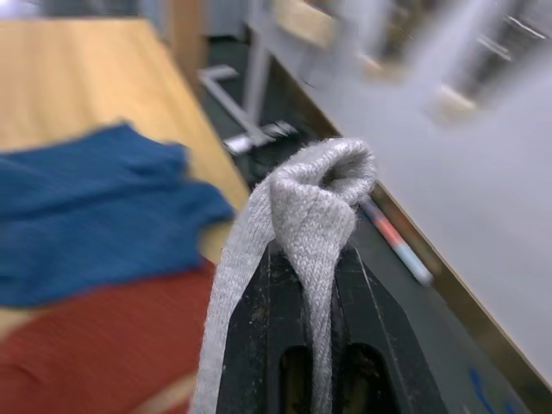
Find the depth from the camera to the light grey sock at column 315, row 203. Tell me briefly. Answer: Somewhere near 0.070 metres.
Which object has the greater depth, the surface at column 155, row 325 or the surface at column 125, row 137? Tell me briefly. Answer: The surface at column 125, row 137, it's more distant.
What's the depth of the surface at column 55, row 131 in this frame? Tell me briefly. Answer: About 0.319 metres from the camera.
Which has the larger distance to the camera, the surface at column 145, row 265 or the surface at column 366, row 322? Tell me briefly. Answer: the surface at column 145, row 265
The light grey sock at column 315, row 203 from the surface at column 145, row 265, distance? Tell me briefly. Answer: 0.204 metres or so.
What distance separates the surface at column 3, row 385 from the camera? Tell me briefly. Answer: 0.177 metres or so.
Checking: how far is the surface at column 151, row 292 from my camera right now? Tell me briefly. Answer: Roughly 0.230 metres.
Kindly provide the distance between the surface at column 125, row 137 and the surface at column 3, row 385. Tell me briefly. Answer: Estimated: 0.217 metres.
